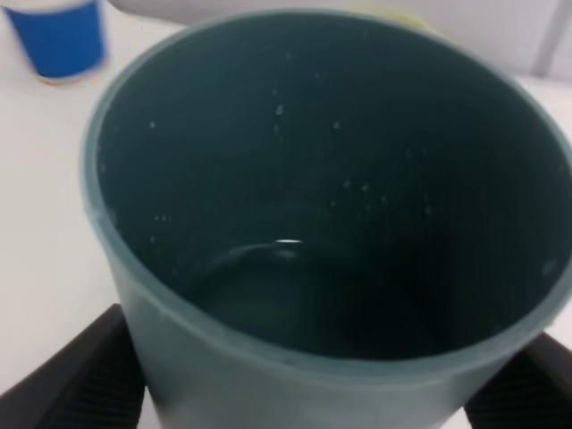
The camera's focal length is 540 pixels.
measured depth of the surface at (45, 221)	31 centimeters
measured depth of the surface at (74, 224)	31 centimeters
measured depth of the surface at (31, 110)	39 centimeters
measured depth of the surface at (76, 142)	37 centimeters
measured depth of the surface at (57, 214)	32 centimeters
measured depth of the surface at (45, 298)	27 centimeters
